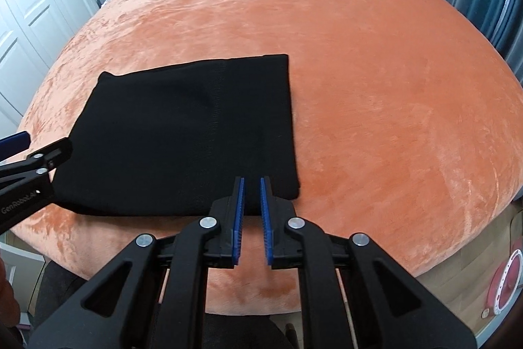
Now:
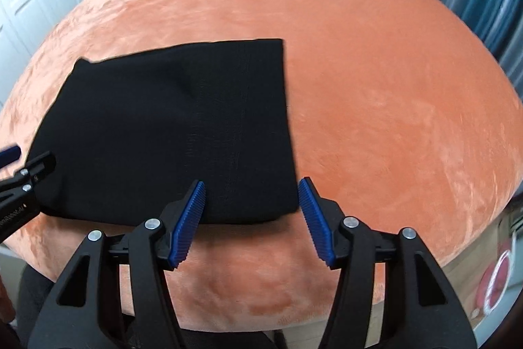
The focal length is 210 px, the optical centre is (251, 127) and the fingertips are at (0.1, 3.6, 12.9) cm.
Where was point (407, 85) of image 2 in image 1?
[405, 88]
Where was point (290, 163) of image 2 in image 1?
[292, 163]
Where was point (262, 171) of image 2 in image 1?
[269, 172]
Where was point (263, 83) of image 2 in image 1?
[270, 97]
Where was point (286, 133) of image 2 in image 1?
[290, 137]
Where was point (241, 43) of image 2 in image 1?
[251, 59]
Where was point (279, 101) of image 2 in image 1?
[284, 110]
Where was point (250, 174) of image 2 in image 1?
[259, 175]
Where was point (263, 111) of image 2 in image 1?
[270, 122]
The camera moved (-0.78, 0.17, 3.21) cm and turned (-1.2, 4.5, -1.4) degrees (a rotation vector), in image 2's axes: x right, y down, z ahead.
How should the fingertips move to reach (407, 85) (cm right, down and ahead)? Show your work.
In image 1: (405, 88)
Lens distortion: large, but it has little effect on this depth
Corrected for the turn = (405, 88) rotated by (1.2, -4.5, 1.4) degrees = (382, 89)
Shift in x = 382 − 407 = -25 px
Pixels from centre = 382 − 251 = 131 px
Depth = (focal length × move right − pixels from centre × move ahead) / shift = (210 × (-0.78) − 131 × 3.21) / (-25) = (-163.8 − 420.51) / (-25) = -584.31 / (-25) = 23.4 cm
Right of the camera ≈ 22.1 cm
Down from the camera ≈ -5.9 cm
From the fingertips = (right, down, depth) − fingertips = (22.1, -5.9, 23.4) − (0.1, 3.6, 12.9) = (22.0, -9.5, 10.5) cm
Would closing now pinch that exact spot? no
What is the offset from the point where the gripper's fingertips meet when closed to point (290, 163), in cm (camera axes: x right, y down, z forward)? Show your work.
In image 1: (292, 163)
Lens distortion: small
Corrected for the turn = (292, 163) rotated by (1.2, -4.5, 1.4) degrees = (274, 159)
Shift in x = 274 − 290 = -16 px
Pixels from centre = 274 − 251 = 23 px
Depth = (focal length × move right − pixels from centre × move ahead) / shift = (210 × (-0.78) − 23 × 3.21) / (-16) = (-163.8 − 73.83) / (-16) = -237.63 / (-16) = 14.9 cm
Right of the camera = (x − centre x) × depth / focal length = (290 − 251) × 14.9 / 210 = 2.8 cm
Down from the camera = (y − centre y) × depth / focal length = (163 − 127) × 14.9 / 210 = 2.6 cm
From the fingertips = (right, down, depth) − fingertips = (2.8, 2.6, 14.9) − (0.1, 3.6, 12.9) = (2.7, -1.0, 2.0) cm
Would closing now pinch that exact spot? no
